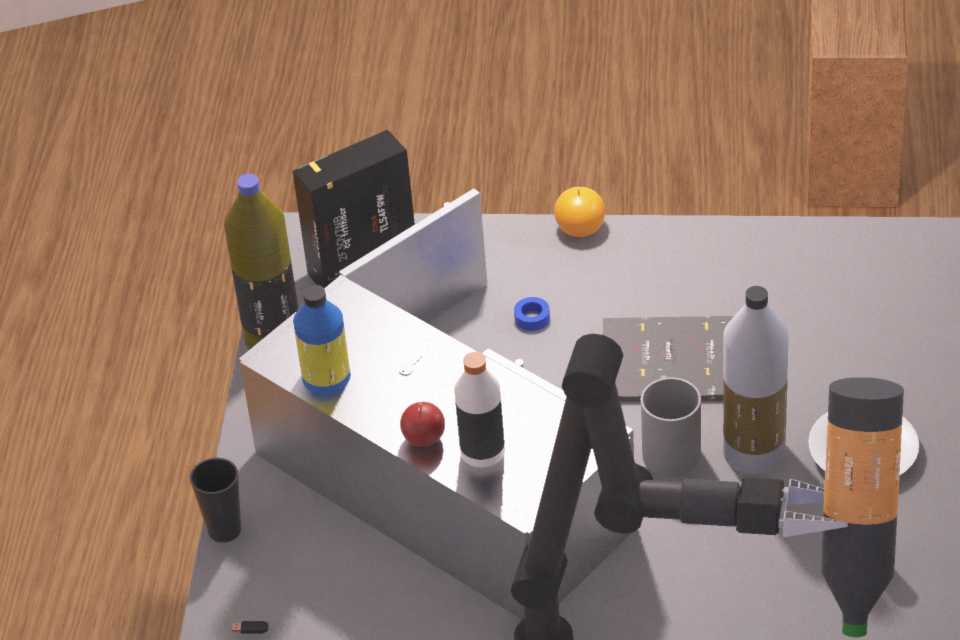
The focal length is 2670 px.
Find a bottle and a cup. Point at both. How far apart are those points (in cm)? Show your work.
Bottle: pixel (321, 343), depth ≈ 358.6 cm
Cup: pixel (218, 497), depth ≈ 364.8 cm
Gap across the image ≈ 25.5 cm
Depth gap = 364.8 - 358.6 = 6.2 cm
Distance = √(gap across the image² + depth gap²) = √(25.5² + 6.2²) = 26.2 cm
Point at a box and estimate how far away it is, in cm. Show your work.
Position in the image: (352, 203)
Edges: (301, 232), (410, 185)
Apparent span = √((410 - 301)² + (232 - 185)²) = 119 px
Actual span ≈ 17.9 cm
Distance = focal length × actual span / apparent span = 2670 × 17.9 / 119 = 401.6 cm
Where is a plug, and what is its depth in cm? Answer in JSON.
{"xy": [250, 627], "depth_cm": 360.4}
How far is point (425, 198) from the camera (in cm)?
546.5
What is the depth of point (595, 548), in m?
3.625
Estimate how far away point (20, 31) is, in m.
5.946
